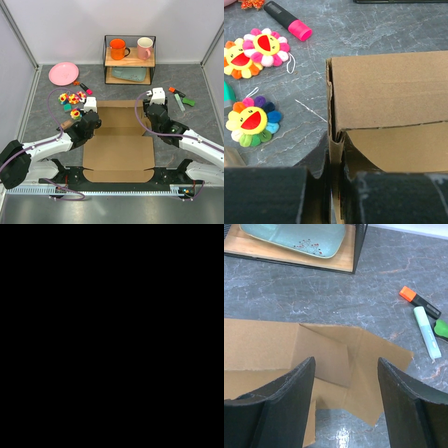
Q: How long would a straight line from the spot at (281, 331) to the teal plate near (293, 236) be?
A) 503 millimeters
B) 338 millimeters
C) 227 millimeters
A: B) 338 millimeters
Q: Relative to the camera, is the spot at (414, 386) nearer than the teal plate near (293, 236)?
A) Yes
B) No
A: A) Yes
Q: Give the depth of the spot at (353, 267) relative to the camera.
A) 263 millimeters
B) 416 millimeters
A: B) 416 millimeters
Q: What's the distance to the spot at (429, 288) from the camera position?
A) 938 millimeters
B) 437 millimeters
A: B) 437 millimeters
Q: Figure out the depth difference between the spot at (266, 257) and the closer spot at (281, 331)
A) 840 millimeters
B) 235 millimeters
C) 1587 millimeters
D) 444 millimeters
A: B) 235 millimeters
